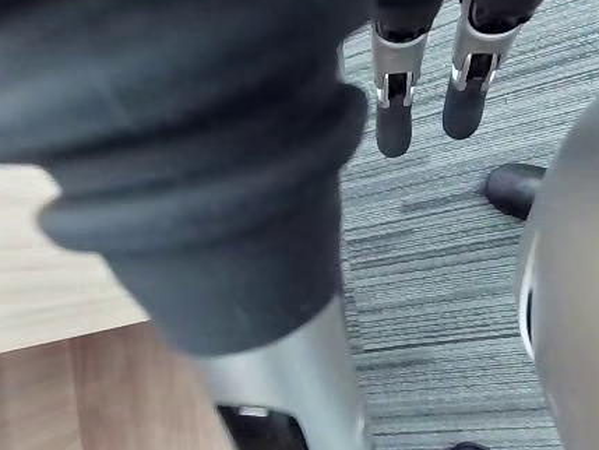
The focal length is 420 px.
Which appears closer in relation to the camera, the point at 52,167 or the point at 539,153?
the point at 52,167

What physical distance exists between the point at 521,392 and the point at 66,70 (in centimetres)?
61.7

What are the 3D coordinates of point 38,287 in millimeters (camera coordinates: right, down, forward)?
(-175, 42, 292)

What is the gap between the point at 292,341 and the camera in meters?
0.063

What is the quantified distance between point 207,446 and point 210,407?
5.6 cm

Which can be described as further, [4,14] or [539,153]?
[539,153]

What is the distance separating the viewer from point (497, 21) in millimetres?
124

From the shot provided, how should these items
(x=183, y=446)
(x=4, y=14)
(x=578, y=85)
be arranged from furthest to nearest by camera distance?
(x=183, y=446) → (x=578, y=85) → (x=4, y=14)

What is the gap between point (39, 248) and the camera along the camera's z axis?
0.297 meters

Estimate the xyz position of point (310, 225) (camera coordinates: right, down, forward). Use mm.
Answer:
(2, 0, 60)

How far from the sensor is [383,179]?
603 mm

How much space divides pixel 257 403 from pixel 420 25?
11.9cm

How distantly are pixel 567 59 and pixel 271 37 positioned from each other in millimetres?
615

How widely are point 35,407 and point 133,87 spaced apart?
2.432ft

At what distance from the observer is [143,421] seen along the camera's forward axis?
25.53 inches

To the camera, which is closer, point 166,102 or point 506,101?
point 166,102

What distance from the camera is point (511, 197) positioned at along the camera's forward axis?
1.705 ft

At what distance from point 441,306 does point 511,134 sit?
24.5cm

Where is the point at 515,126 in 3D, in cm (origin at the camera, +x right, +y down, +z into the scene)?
(28.1, -12.8, 54.1)

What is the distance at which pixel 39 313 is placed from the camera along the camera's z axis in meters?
0.290

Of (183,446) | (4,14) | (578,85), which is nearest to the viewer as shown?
(4,14)

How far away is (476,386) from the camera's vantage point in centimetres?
54.4

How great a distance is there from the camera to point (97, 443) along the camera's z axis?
26.65 inches
